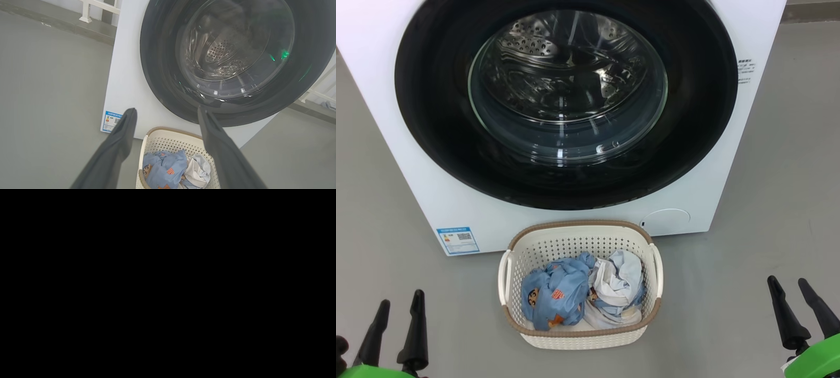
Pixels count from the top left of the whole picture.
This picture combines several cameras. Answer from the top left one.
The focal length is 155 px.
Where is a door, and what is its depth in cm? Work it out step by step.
Position in the image: (159, 52)
Edge pixels: (140, 50), (334, 50)
Size in pixels = 334 - 140 = 194 px
Actual size ≈ 46.2 cm
Depth = focal length · actual size / size in pixels = 155 · 46.2 / 194 = 36.9 cm
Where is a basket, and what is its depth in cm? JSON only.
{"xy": [172, 130], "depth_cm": 55.0}
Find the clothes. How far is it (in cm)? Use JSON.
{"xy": [174, 173], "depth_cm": 44.8}
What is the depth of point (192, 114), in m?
0.478
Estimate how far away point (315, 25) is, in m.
0.341
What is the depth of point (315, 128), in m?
1.275
